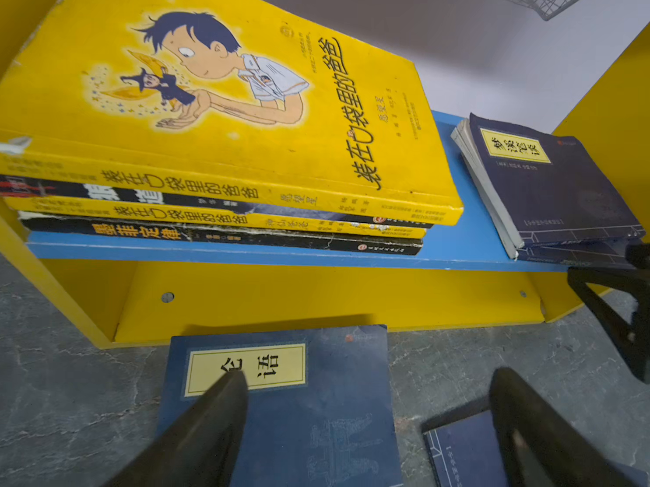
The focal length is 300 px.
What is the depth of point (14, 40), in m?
0.130
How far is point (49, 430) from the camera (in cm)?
20.5
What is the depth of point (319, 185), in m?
0.148
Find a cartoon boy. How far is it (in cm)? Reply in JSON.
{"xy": [192, 35], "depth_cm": 16.6}
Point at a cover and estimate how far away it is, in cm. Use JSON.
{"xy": [169, 86], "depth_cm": 14.4}
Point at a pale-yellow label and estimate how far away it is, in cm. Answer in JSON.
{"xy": [271, 365], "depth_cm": 25.5}
